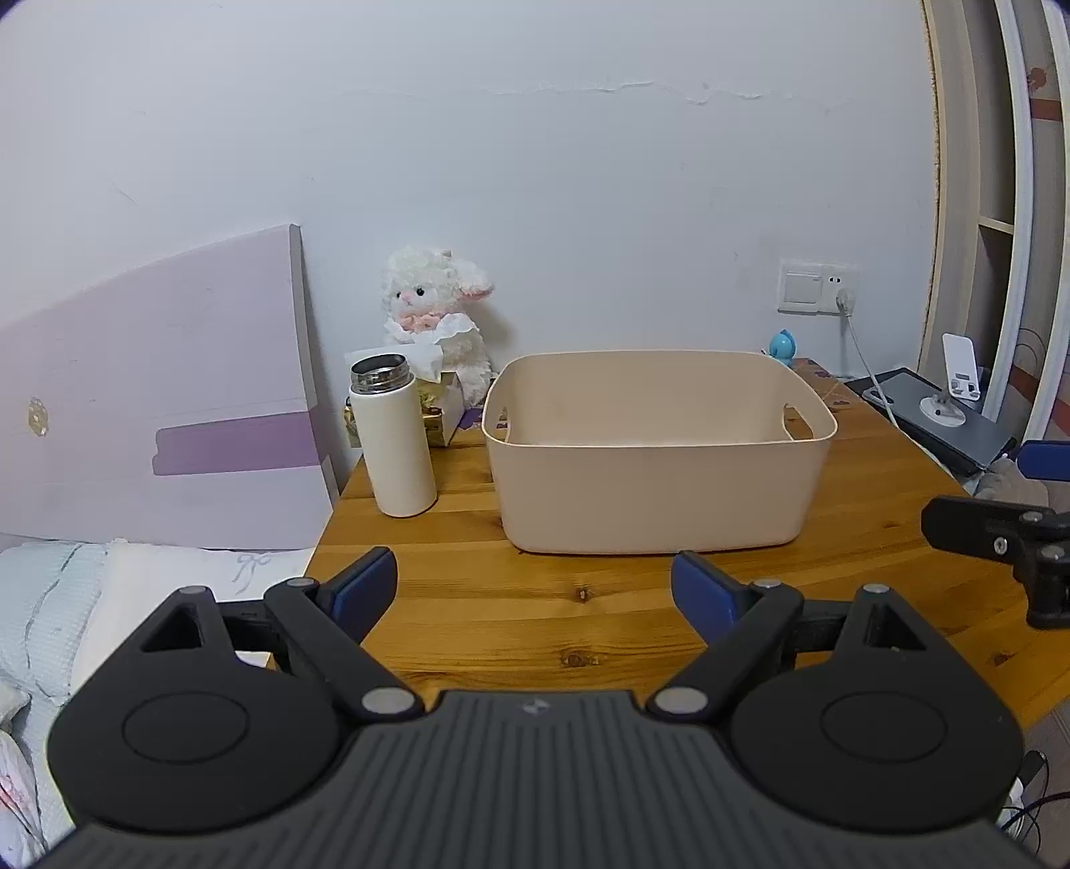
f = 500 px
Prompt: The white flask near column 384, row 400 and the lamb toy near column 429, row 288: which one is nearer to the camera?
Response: The white flask is in front.

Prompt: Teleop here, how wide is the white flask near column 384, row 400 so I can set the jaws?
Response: Maybe 6.3 centimetres.

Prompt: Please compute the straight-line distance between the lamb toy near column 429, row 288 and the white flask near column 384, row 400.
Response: Approximately 28.1 centimetres.

